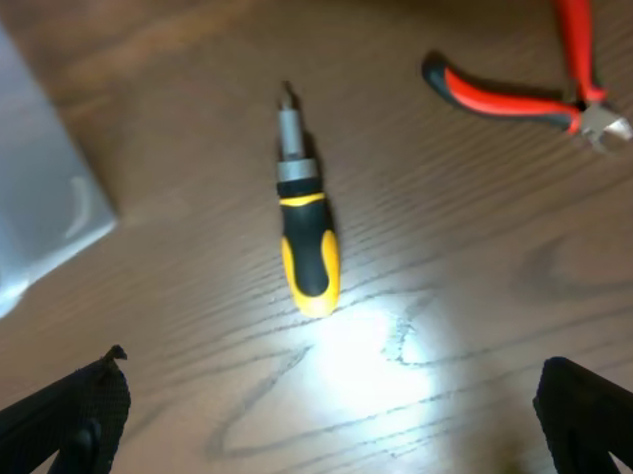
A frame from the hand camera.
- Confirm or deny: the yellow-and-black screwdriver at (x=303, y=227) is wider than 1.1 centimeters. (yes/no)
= Yes.
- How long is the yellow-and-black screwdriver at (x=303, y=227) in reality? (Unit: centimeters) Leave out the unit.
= 11.6
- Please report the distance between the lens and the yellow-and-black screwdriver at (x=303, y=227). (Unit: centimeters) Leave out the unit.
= 21.7
